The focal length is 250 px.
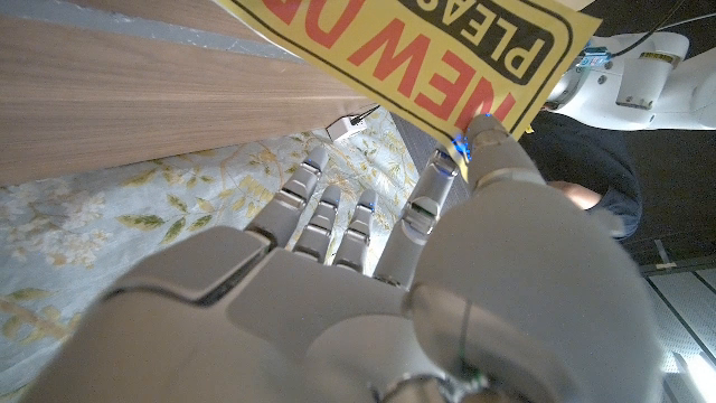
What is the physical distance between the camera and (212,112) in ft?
1.179

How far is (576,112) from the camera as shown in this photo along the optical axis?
281 millimetres

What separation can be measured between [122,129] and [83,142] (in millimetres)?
39

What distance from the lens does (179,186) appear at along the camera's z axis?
405mm

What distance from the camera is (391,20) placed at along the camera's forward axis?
0.120m

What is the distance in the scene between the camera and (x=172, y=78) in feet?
0.851

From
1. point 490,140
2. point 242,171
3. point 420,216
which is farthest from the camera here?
point 242,171

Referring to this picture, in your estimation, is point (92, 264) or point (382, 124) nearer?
point (92, 264)

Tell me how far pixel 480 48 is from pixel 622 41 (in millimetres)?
256

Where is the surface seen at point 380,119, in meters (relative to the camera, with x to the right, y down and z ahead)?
(0.076, -0.350, 1.035)

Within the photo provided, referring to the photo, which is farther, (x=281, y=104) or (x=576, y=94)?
(x=281, y=104)

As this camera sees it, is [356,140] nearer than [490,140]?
No

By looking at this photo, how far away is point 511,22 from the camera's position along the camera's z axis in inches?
4.57

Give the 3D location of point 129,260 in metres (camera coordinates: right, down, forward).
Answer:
(-0.318, 0.063, 0.339)

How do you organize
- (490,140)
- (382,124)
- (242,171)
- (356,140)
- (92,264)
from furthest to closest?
(382,124)
(356,140)
(242,171)
(92,264)
(490,140)

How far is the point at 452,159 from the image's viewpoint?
0.137 metres

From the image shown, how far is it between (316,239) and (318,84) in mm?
397

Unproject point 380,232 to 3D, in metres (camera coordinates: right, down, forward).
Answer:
(0.053, 0.059, 0.722)

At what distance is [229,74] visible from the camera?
11.82 inches

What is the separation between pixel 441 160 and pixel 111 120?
1.144ft

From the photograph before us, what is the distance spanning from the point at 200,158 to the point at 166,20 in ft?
0.974

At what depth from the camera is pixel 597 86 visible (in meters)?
0.256

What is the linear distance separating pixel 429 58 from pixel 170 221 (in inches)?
16.85
